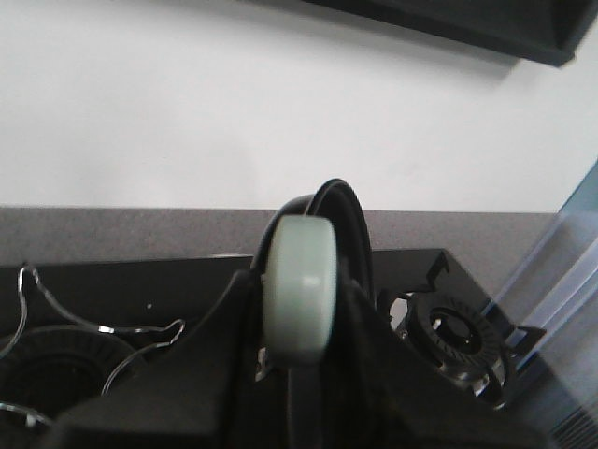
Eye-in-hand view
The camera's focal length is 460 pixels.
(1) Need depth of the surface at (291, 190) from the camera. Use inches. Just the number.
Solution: 26.7
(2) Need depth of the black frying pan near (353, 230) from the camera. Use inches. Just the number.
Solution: 10.1
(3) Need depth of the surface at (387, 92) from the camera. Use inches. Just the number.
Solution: 24.8
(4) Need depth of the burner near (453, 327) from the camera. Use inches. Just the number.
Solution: 21.9
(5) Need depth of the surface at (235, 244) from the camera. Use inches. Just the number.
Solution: 23.7
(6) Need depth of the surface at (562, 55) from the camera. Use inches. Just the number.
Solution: 24.4
